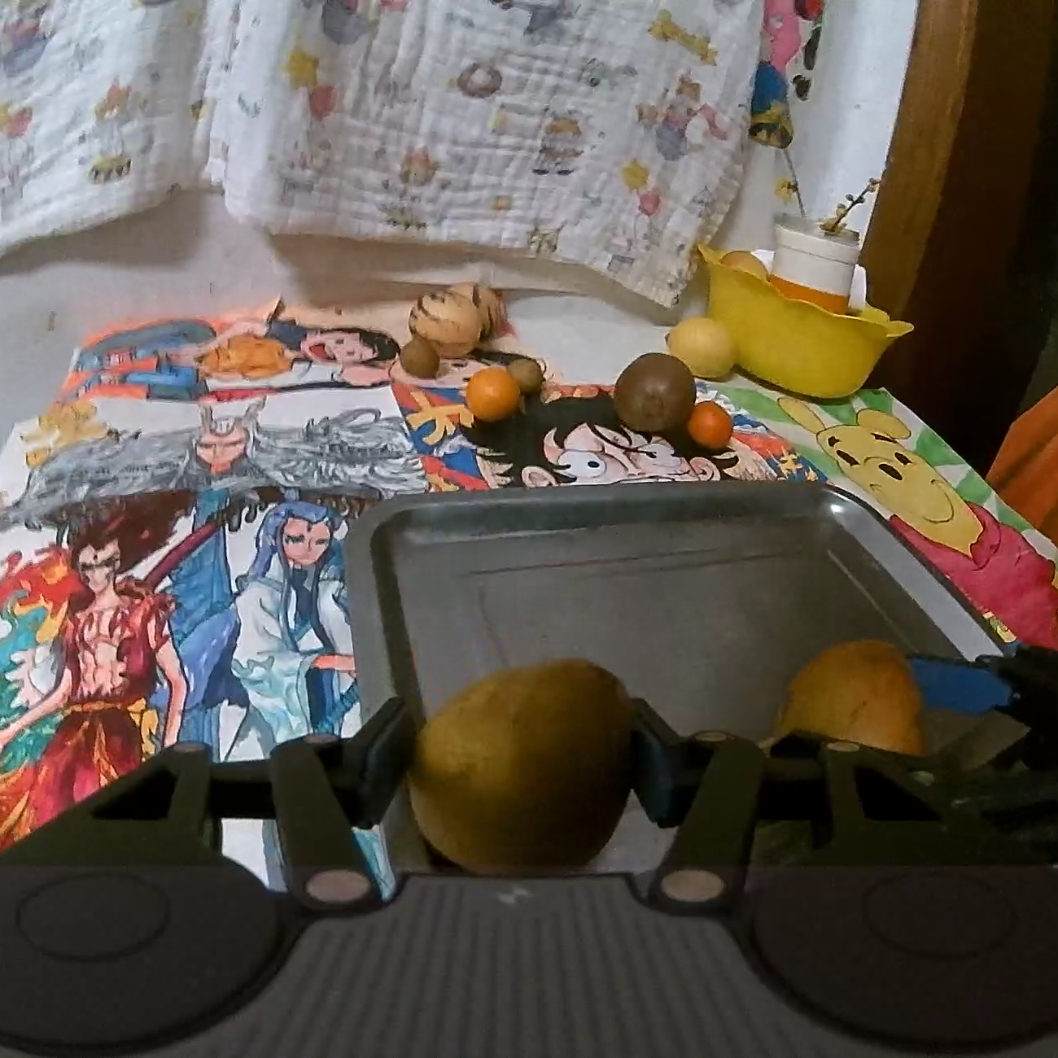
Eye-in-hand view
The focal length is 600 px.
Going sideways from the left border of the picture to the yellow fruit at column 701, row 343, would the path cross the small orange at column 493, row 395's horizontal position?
yes
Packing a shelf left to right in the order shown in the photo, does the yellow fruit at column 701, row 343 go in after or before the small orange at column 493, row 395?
after
